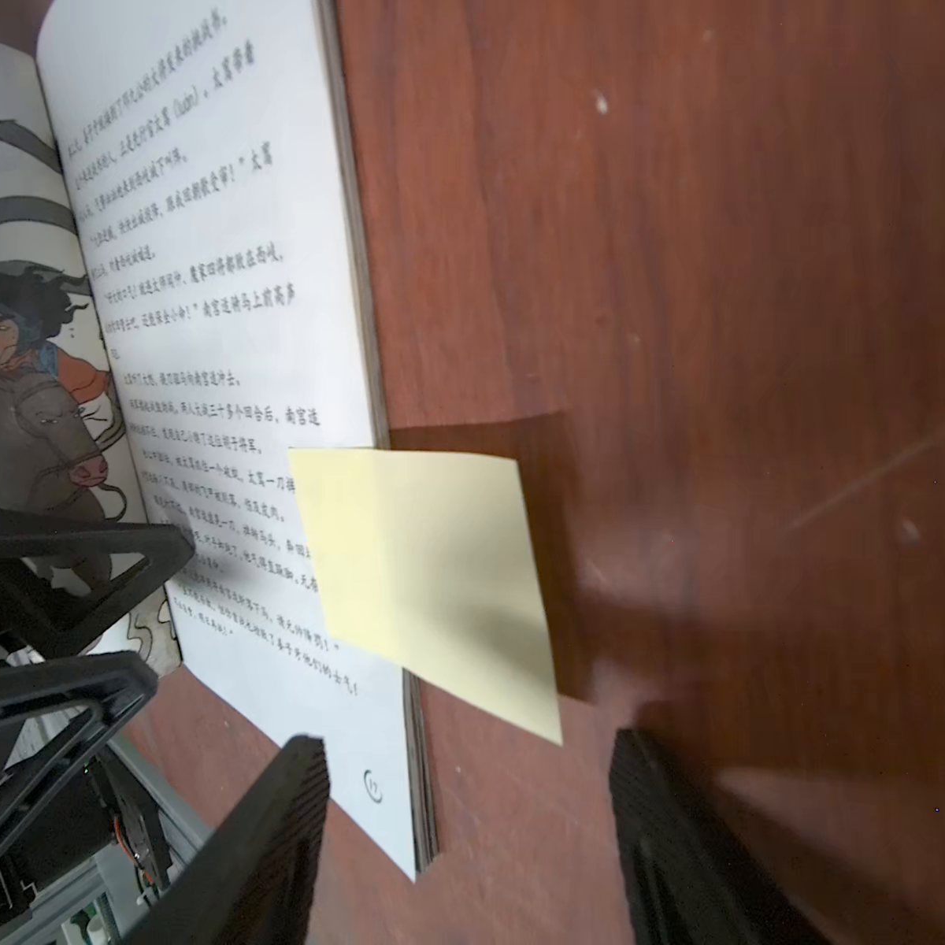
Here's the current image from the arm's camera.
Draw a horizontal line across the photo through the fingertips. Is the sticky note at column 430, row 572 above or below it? The sticky note at column 430, row 572 appears above the fingertips in the photo.
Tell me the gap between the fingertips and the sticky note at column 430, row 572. The gap is 4 cm.
